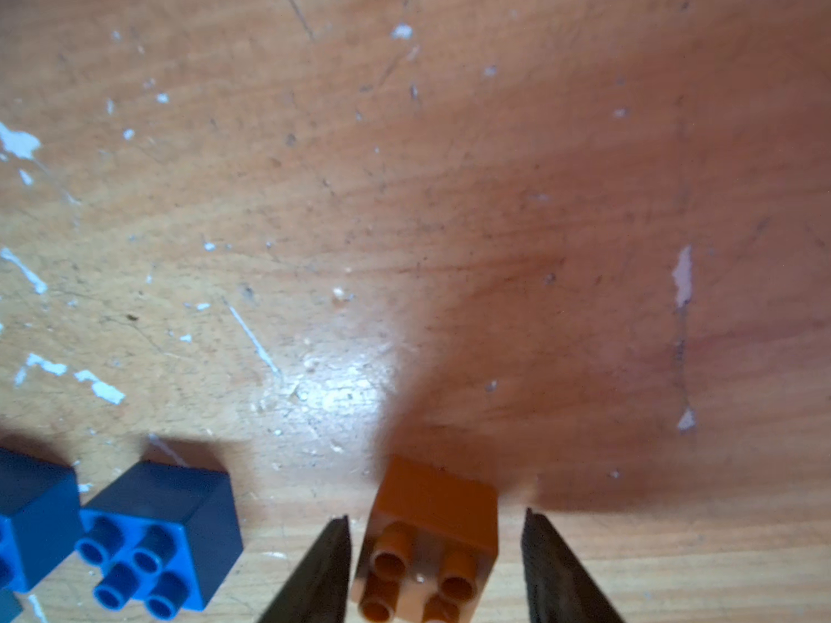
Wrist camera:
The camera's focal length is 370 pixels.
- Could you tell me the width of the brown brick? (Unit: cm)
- 3.1 cm.
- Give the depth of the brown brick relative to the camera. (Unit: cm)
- 8.8 cm.
